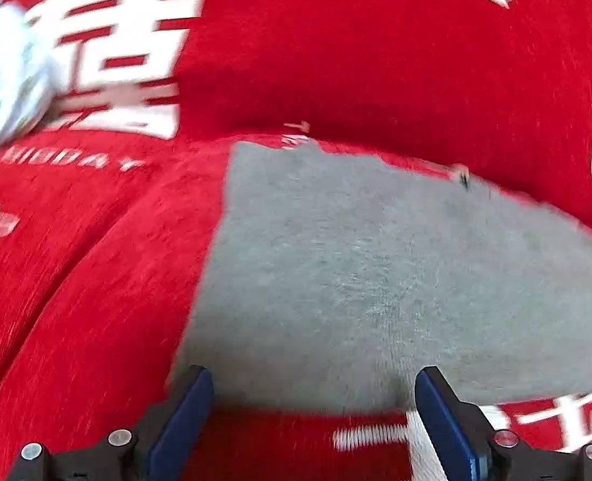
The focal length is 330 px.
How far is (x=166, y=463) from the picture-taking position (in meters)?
0.065

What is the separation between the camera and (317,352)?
0.153 metres

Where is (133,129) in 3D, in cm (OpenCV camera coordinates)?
(-23.7, -16.8, 43.1)

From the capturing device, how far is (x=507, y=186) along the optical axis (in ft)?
1.539

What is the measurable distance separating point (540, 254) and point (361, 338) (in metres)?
0.220

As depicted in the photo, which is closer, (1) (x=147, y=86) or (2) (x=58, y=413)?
(2) (x=58, y=413)

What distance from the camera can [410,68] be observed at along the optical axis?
15.14 inches

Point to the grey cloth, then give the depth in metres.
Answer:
(408, 287), 0.191 metres

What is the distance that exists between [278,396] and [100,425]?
0.280ft

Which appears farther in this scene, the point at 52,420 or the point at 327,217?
the point at 327,217

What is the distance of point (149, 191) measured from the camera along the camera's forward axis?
310 mm

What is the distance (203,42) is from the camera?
396mm

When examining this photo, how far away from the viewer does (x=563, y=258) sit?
0.257 m

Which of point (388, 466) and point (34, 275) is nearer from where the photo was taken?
point (388, 466)

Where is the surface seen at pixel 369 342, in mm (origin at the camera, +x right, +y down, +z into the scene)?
(37, 51, 159)

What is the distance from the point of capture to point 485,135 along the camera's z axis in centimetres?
41.9

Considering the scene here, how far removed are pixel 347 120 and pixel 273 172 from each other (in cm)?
21.5

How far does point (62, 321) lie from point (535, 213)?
476mm
